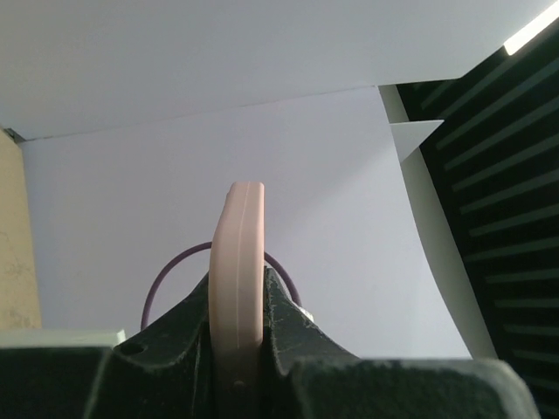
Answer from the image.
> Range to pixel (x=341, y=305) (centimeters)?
around 88.2 cm
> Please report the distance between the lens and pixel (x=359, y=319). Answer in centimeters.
around 88.0 cm
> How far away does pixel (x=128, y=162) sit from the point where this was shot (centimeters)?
around 88.3 cm
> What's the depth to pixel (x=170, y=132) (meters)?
around 0.930 m
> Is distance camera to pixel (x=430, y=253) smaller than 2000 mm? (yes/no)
no
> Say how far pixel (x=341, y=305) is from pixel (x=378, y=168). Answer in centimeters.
around 38.3 cm
